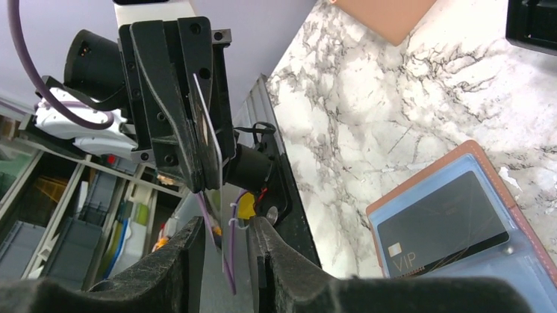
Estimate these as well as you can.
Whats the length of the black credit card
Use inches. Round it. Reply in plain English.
Best guess, 3 inches.
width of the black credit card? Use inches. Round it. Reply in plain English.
Approximately 2 inches.
